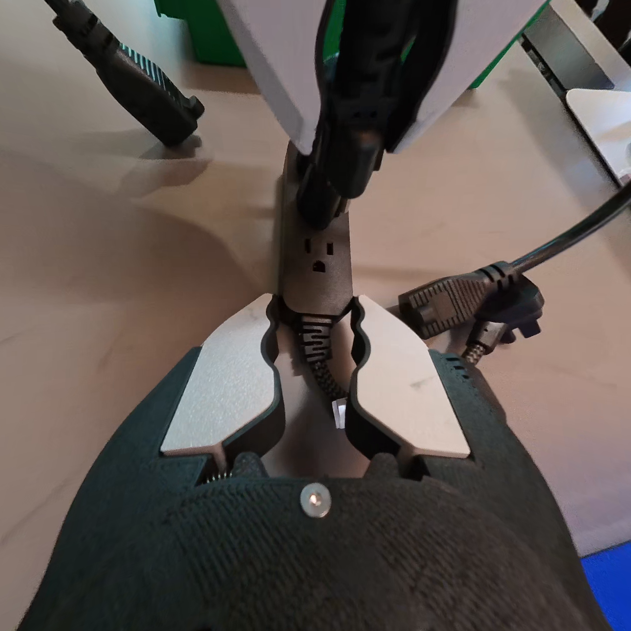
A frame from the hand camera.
Tell me the distance from the viewpoint to the black plug seen at (348, 150). (in centimetres) Answer in JSON.
Answer: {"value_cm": 8.3}
From the camera's point of view, is the tan table seen at (102, 273) or the point at (12, 27) farther away? Answer in JSON.
Answer: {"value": "point at (12, 27)"}
How much further from the lens than the black strip seen at (315, 269) is the green bin seen at (211, 37), in centimetres? Answer in JSON.
Answer: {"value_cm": 4.8}
How distant is the tan table seen at (102, 273) from the point at (42, 115), in centimetres? Answer in JSON.
Answer: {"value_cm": 11.7}
distance from camera to the loose connector seen at (440, 310), in centimetres? Answer in JSON.
Answer: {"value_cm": 14.2}
